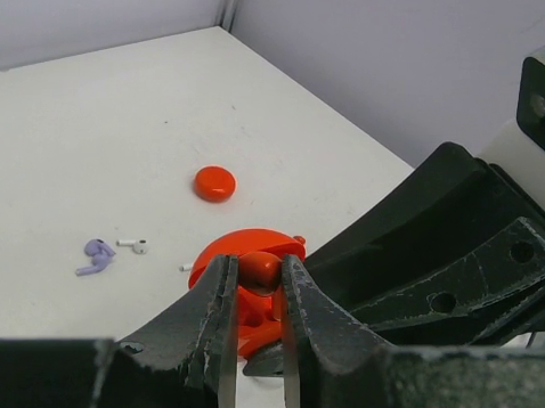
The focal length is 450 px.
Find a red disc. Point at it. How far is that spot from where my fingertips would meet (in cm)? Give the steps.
Where the fingertips would meet: at (260, 266), depth ~ 14.9 cm
Red disc: at (212, 181), depth ~ 52.5 cm
Forward = object depth - fingertip depth = 52.5 - 14.9 = 37.6 cm
Right of the fingertips ~ -5.6 cm
Down from the fingertips ~ -5.3 cm
Distance = sqrt(forward**2 + right**2 + down**2) = sqrt(37.6**2 + (-5.6)**2 + (-5.3)**2) = 38.4 cm
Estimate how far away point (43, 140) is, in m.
0.518
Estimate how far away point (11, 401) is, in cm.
3.1
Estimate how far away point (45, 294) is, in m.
0.396
